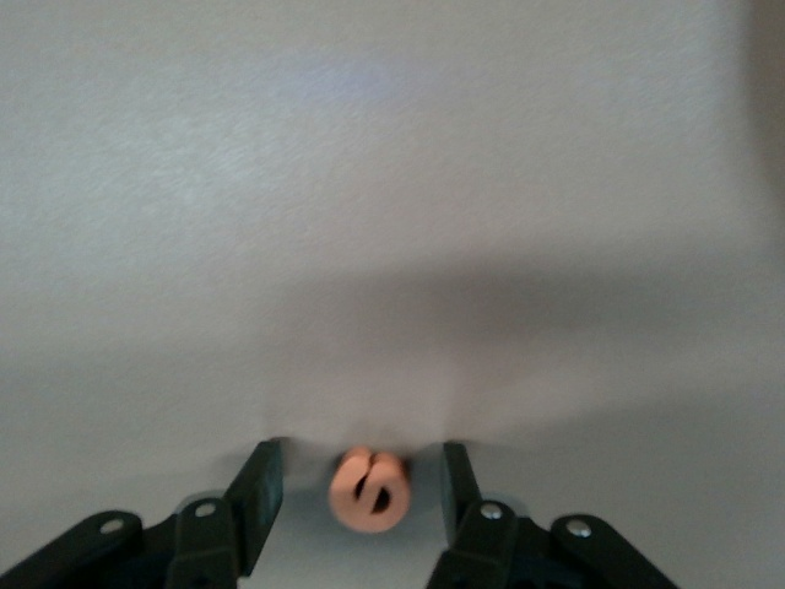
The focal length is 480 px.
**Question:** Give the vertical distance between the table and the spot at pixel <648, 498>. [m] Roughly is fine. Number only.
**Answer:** 0.00

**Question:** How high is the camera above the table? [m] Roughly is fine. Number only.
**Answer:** 0.15

